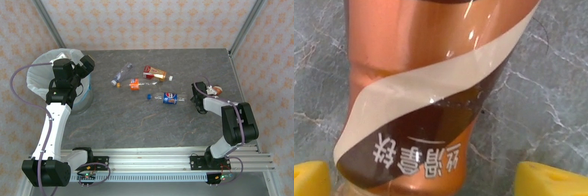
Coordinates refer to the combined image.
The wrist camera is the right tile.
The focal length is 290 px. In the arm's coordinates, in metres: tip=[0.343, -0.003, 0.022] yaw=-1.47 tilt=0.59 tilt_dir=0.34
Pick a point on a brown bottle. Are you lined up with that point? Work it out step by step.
Brown bottle: pixel (433, 38)
Where the gripper would land: (422, 175)
Gap right in the image ≈ 0.008 m
Gap up in the image ≈ 0.036 m
Image right, in the arm's axes = (cos(yaw), sin(yaw)) = (cos(-1.47), sin(-1.47)) = (0.101, -0.995)
Image up, in the arm's axes = (-sin(yaw), cos(yaw)) = (0.995, 0.101)
Move = gap right * image right + gap up * image up = 0.008 * (0.101, -0.995) + 0.036 * (0.995, 0.101) = (0.037, -0.004) m
Goal = tip + move = (0.343, -0.003) + (0.037, -0.004) = (0.380, -0.007) m
Distance to move = sqrt(0.037^2 + (-0.004)^2) = 0.037 m
Lined up (within 0.02 m)? 0.037 >= 0.02, so no
